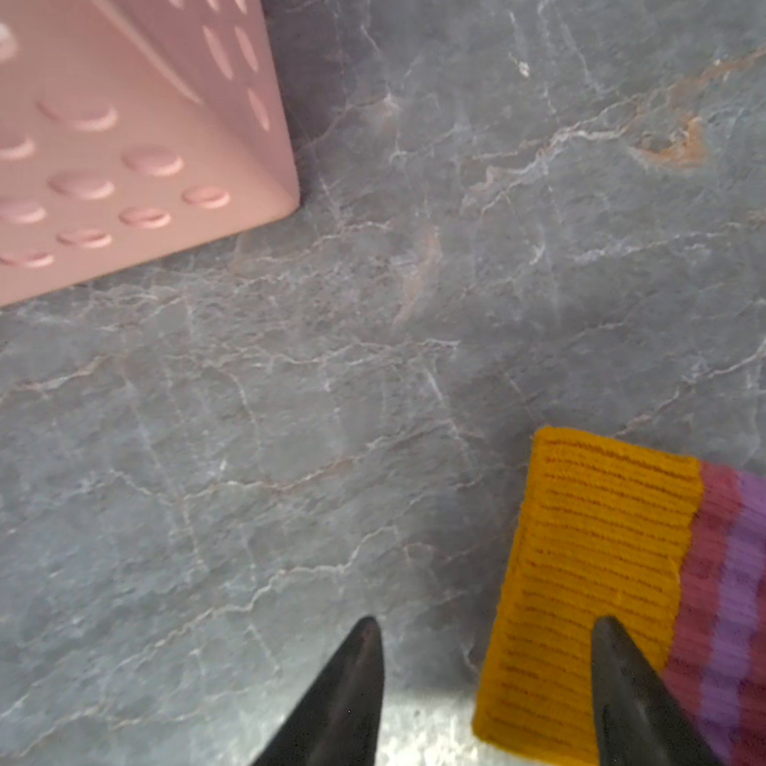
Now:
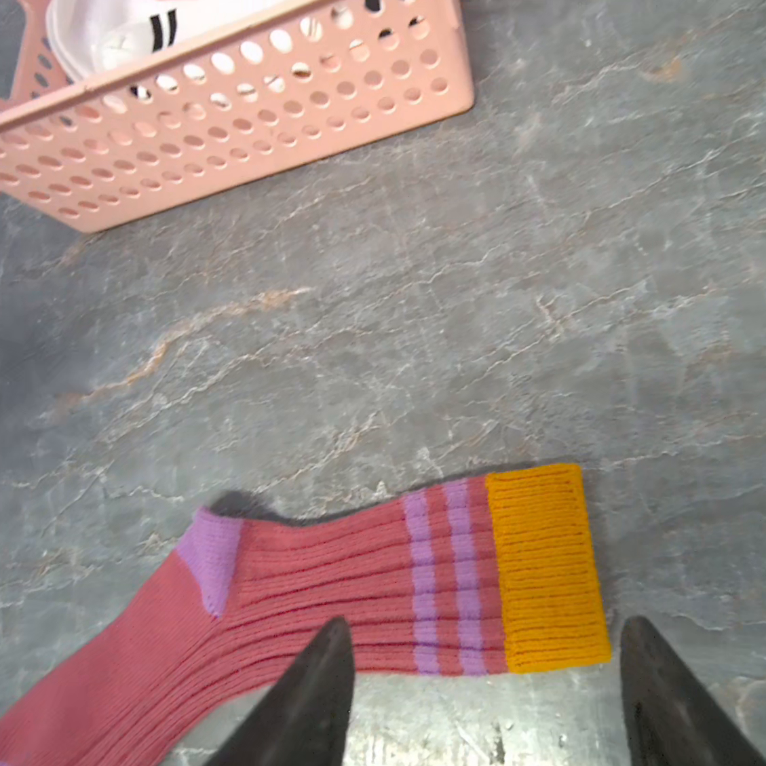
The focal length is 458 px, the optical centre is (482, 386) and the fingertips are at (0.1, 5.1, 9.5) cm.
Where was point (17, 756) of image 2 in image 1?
out of view
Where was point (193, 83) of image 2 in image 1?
out of view
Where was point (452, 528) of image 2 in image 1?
out of view
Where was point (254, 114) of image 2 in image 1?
out of view
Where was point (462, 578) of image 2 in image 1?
out of view
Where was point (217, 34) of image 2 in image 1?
out of view
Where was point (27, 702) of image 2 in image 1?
out of view
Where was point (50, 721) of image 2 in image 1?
out of view
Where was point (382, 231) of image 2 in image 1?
[137, 487]
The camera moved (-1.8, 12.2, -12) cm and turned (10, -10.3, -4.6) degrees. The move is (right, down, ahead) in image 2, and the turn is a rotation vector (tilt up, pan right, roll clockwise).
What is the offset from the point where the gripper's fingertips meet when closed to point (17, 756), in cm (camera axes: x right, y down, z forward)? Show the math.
Same point in image 1: out of view, so can't triangulate
Depth ≈ 21.1 cm
Right of the camera ≈ -21.5 cm
Down from the camera ≈ 15.9 cm
Offset = (right, down, depth) - fingertips = (-21.5, 15.9, 21.1) - (0.1, 5.1, 9.5) = (-21.6, 10.8, 11.6) cm
Would closing now pinch that exact spot? no
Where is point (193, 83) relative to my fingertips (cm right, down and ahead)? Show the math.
Same point in image 1: out of view, so can't triangulate
Depth ≈ 21.2 cm
Right of the camera ≈ -13.5 cm
Down from the camera ≈ -13.1 cm
Offset = (right, down, depth) - fingertips = (-13.5, -13.1, 21.2) - (0.1, 5.1, 9.5) = (-13.6, -18.2, 11.7) cm
Would closing now pinch that exact spot? no
